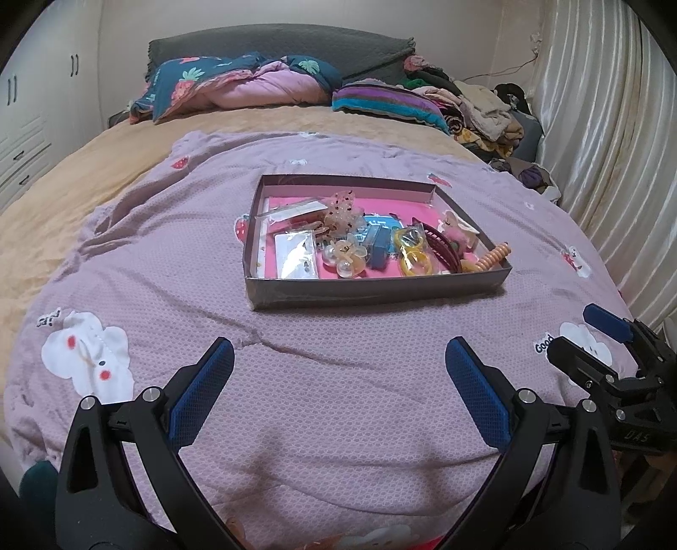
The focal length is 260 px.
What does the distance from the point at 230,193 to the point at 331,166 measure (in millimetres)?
214

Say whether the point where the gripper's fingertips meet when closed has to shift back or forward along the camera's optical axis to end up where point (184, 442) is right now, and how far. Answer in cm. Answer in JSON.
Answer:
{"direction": "back", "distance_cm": 7.4}

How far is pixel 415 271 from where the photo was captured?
0.279 meters

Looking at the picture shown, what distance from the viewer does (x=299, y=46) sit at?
141.5 centimetres

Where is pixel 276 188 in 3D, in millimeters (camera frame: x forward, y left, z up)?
(382, 95, 125)

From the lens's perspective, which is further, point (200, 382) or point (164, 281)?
point (164, 281)

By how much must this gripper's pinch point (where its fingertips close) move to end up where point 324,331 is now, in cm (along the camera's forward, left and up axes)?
(9.7, 1.2, -2.0)

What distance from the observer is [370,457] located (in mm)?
148

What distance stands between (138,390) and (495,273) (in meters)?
0.383

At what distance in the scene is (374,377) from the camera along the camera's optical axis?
20.0 cm

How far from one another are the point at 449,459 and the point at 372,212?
1.098ft

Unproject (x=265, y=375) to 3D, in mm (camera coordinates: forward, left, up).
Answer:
(189, 58, -84)

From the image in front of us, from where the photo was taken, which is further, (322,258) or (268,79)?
(268,79)

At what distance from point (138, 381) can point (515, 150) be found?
7.336 feet

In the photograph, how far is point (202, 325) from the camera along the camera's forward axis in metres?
0.207

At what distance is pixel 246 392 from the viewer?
0.576 ft

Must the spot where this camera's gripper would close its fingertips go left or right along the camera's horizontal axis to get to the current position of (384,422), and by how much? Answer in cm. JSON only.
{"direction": "right", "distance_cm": 3.5}

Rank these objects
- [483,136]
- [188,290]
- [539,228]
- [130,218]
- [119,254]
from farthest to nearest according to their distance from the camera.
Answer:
1. [483,136]
2. [539,228]
3. [130,218]
4. [119,254]
5. [188,290]

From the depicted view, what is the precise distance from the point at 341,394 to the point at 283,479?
8.2 centimetres

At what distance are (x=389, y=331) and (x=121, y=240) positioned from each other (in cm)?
37.1

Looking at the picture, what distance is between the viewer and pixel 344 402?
0.593 feet

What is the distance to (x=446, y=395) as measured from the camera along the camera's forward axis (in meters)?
0.191

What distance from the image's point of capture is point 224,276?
10.14 inches

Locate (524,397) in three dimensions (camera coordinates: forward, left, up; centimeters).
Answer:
(6.0, -5.9, -4.0)

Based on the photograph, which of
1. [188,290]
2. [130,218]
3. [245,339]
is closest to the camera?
[245,339]

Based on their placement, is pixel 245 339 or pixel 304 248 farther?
pixel 304 248

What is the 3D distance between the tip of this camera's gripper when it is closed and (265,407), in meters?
0.095
